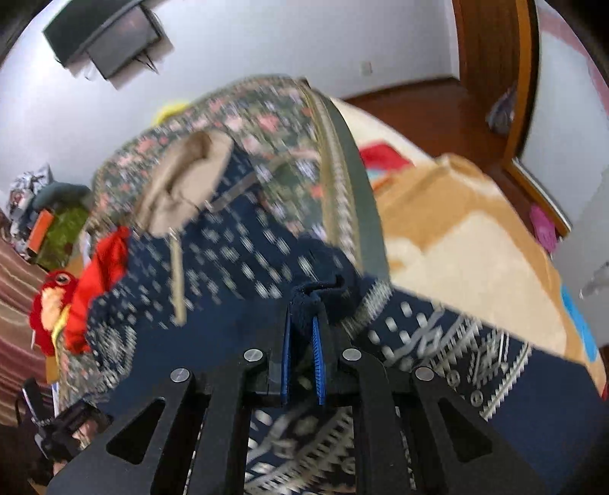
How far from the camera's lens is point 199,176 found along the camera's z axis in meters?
0.337

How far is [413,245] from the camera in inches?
8.30

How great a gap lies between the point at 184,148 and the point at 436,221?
0.411 m

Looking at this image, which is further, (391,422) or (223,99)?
(223,99)

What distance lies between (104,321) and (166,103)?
1332mm

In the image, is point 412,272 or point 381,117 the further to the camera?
point 381,117

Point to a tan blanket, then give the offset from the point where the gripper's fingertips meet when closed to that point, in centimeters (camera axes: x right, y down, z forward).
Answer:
[468, 243], offset (16.3, -4.4, 5.3)

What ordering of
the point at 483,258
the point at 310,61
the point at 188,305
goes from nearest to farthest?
the point at 483,258, the point at 188,305, the point at 310,61

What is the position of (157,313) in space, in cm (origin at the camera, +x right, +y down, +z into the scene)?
(-18.3, 8.0, 26.1)

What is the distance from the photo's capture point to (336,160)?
32.9 centimetres

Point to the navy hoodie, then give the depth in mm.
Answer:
(236, 281), 238 mm

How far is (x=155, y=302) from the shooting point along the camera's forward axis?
0.866 feet

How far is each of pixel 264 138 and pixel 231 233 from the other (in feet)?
0.895

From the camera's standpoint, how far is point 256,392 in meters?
0.062

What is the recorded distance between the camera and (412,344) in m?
0.167

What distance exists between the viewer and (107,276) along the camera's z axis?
31.9 cm

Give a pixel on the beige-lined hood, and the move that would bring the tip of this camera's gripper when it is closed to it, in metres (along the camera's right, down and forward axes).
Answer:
(182,187), offset (-0.183, -0.139, 0.204)

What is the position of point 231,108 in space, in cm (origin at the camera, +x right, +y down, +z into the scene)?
(-15.1, -32.9, 45.4)

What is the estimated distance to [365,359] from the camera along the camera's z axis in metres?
0.072

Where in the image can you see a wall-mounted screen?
(110, 41)

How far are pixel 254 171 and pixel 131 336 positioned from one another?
0.292 meters
